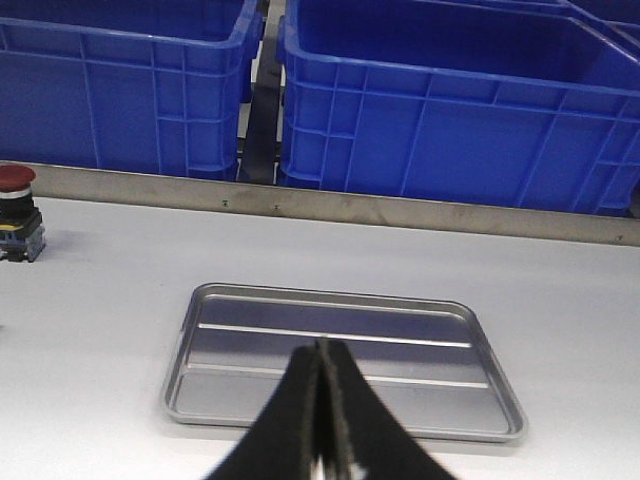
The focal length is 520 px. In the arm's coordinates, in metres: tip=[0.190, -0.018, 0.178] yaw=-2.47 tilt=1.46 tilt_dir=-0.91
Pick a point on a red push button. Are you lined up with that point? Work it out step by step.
Red push button: at (5, 178)
Where the gripper would land if it went straight down: below the picture
Offset right in the picture ≈ -0.245 m
Offset up in the picture ≈ 0.311 m
Picture right, in the arm's axes = (cos(yaw), sin(yaw)) = (cos(-2.47), sin(-2.47)) = (-0.783, -0.622)
Picture up, in the arm's axes = (-sin(yaw), cos(yaw)) = (0.622, -0.783)
Move = offset right × picture right + offset up × picture up = -0.245 × (-0.783, -0.622) + 0.311 × (0.622, -0.783) = (0.385, -0.091) m
Goal = tip + move = (0.190, -0.018) + (0.385, -0.091) = (0.575, -0.109) m
Length of the move = √(0.385² + (-0.091)²) = 0.396 m
Lined up (within 0.02 m)? 0.396 ≥ 0.02, so no
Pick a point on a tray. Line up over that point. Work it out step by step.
Tray: at (423, 352)
Where the gripper would land if it went straight down: below the picture
Offset right in the picture ≈ 0.095 m
Offset up in the picture ≈ 0.229 m
Picture right, in the arm's axes = (cos(yaw), sin(yaw)) = (cos(-2.47), sin(-2.47)) = (-0.783, -0.622)
Picture up, in the arm's axes = (-sin(yaw), cos(yaw)) = (0.622, -0.783)
Move = offset right × picture right + offset up × picture up = 0.095 × (-0.783, -0.622) + 0.229 × (0.622, -0.783) = (0.068, -0.238) m
Goal = tip + move = (0.190, -0.018) + (0.068, -0.238) = (0.258, -0.256) m
Length of the move = √(0.068² + (-0.238)²) = 0.248 m
Already lined up (within 0.02 m)? 0.248 ≥ 0.02, so no
